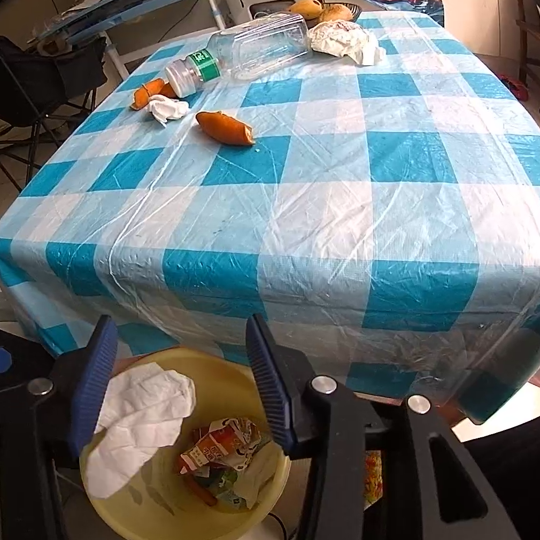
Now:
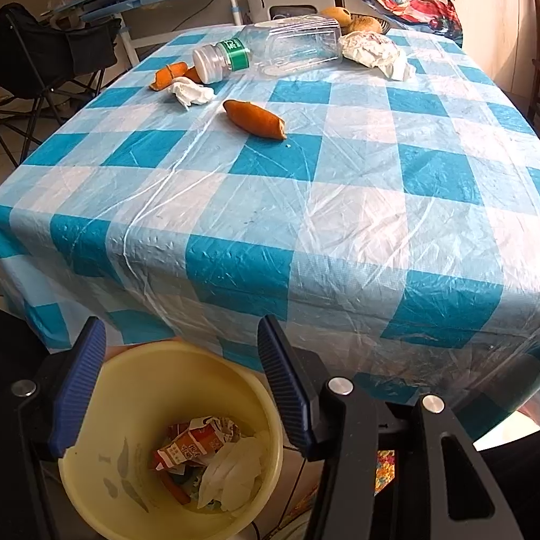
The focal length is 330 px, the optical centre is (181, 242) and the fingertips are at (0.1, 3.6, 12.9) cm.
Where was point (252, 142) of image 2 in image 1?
[224, 151]
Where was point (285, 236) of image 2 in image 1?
[251, 241]
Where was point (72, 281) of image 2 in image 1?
[74, 302]
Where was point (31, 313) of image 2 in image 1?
[43, 335]
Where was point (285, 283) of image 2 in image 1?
[255, 286]
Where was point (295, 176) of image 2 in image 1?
[263, 180]
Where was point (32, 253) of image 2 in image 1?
[36, 279]
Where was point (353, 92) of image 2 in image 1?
[324, 85]
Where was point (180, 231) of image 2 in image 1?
[156, 247]
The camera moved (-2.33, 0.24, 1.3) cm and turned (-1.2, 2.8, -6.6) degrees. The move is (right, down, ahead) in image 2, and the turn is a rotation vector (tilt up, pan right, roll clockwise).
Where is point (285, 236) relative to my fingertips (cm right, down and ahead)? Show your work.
Match in image 1: (251, 241)
Lens distortion: small
With the camera's turn undone = (251, 241) rotated by (1.2, -2.8, 6.6) degrees = (234, 241)
Shift in x = 234 - 285 = -51 px
Pixels from centre = 234 - 181 = 53 px
Depth = (focal length * move right - pixels from centre * move ahead) / shift = (330 * (-2.33) - 53 * 1.3) / (-51) = (-768.9 - 68.9) / (-51) = -837.8 / (-51) = 16.4 cm
Right of the camera = (x - centre x) * depth / focal length = (285 - 181) * 16.4 / 330 = 5.2 cm
Down from the camera = (y - centre y) * depth / focal length = (236 - 242) * 16.4 / 330 = -0.3 cm
From the fingertips = (right, down, depth) - fingertips = (5.2, -0.3, 16.4) - (0.1, 3.6, 12.9) = (5.1, -3.9, 3.5) cm
Is that point where the fingertips would close? no
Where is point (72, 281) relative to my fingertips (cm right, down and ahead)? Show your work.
Match in image 1: (74, 302)
Lens distortion: small
With the camera's turn undone = (74, 302) rotated by (1.2, -2.8, 6.6) degrees = (50, 282)
Shift in x = 50 - 72 = -22 px
Pixels from centre = 50 - 181 = -131 px
Depth = (focal length * move right - pixels from centre * move ahead) / shift = (330 * (-2.33) - (-131) * 1.3) / (-22) = (-768.9 - (-170.3)) / (-22) = -598.6 / (-22) = 27.2 cm
Right of the camera: about -9.4 cm
Down from the camera: about 3.3 cm
From the fingertips = (right, down, depth) - fingertips = (-9.4, 3.3, 27.2) - (0.1, 3.6, 12.9) = (-9.5, -0.3, 14.3) cm
Is that point where the fingertips would close? no
